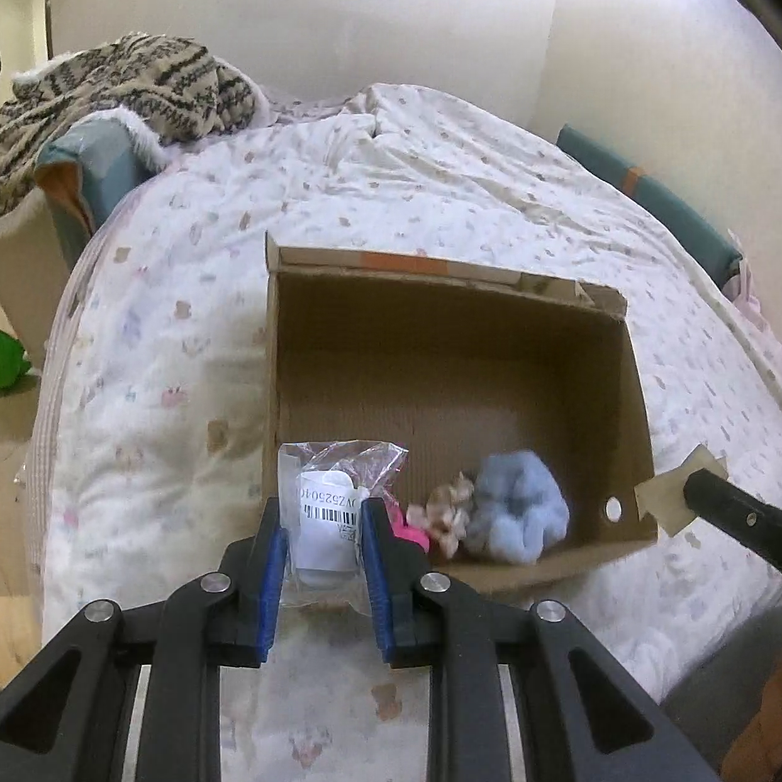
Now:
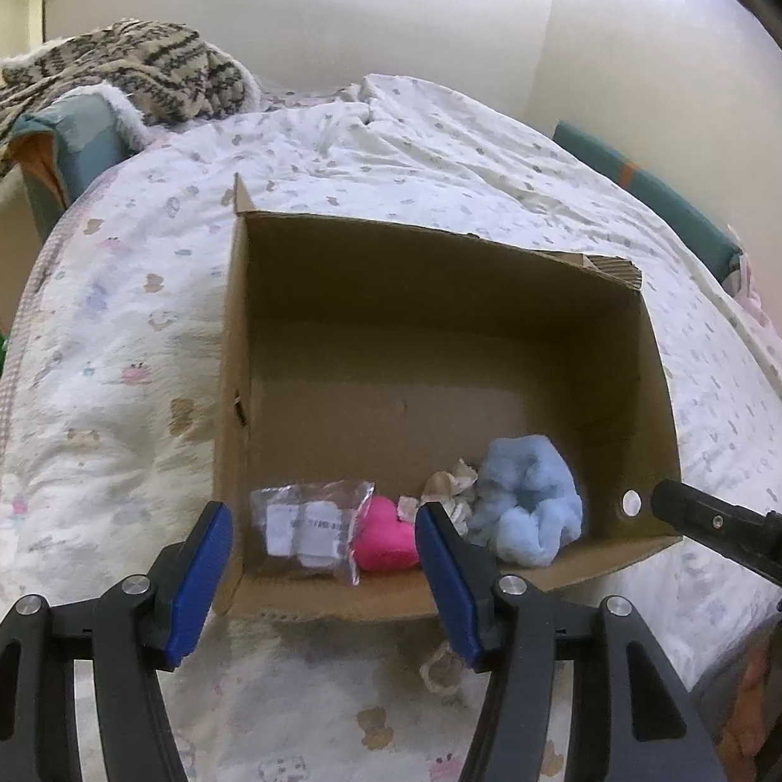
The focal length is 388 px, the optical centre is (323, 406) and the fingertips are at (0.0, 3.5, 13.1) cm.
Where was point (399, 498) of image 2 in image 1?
[407, 507]
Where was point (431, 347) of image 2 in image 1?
[437, 372]
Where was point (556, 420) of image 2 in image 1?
[548, 435]
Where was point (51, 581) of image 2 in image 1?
[107, 584]
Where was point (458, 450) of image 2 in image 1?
[460, 464]
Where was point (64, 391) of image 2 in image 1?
[109, 414]
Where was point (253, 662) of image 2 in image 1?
[286, 645]
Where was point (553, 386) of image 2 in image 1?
[546, 404]
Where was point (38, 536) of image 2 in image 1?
[92, 544]
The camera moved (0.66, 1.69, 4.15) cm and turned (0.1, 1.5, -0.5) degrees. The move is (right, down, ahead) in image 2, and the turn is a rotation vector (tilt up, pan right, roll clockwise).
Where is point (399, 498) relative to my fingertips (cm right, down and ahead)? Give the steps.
Same point in image 1: (407, 507)
Lens distortion: small
Corrected for the turn = (407, 507) rotated by (-0.1, -1.5, 0.5) degrees = (396, 508)
Shift in y = 508 - 498 = 10 px
Pixels from centre = 508 - 406 = 102 px
Depth = (focal length * move down - pixels from centre * move ahead) / shift = (388 * 1.69 - 102 * 4.15) / 10 = (655.72 - 423.3) / 10 = 232.42 / 10 = 23.2 cm
Right of the camera: about 4.7 cm
Down from the camera: about 5.7 cm
From the fingertips = (right, down, depth) - fingertips = (4.7, 5.7, 23.2) - (0.0, 3.5, 13.1) = (4.7, 2.2, 10.1) cm
Between the fingers? no
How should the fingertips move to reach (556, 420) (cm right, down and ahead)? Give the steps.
Same point in image 1: (548, 435)
Lens distortion: large, but it mostly cancels out here
Corrected for the turn = (548, 435) rotated by (-0.1, -1.5, 0.5) degrees = (534, 437)
Shift in x = 534 - 556 = -22 px
Pixels from centre = 534 - 323 = 211 px
Depth = (focal length * move right - pixels from centre * move ahead) / shift = (388 * 0.66 - 211 * 4.15) / (-22) = (256.08 - 875.65) / (-22) = -619.57 / (-22) = 28.2 cm
Right of the camera: about 19.4 cm
Down from the camera: about 1.1 cm
From the fingertips = (right, down, depth) - fingertips = (19.4, 1.1, 28.2) - (0.0, 3.5, 13.1) = (19.4, -2.4, 15.1) cm
Between the fingers? no
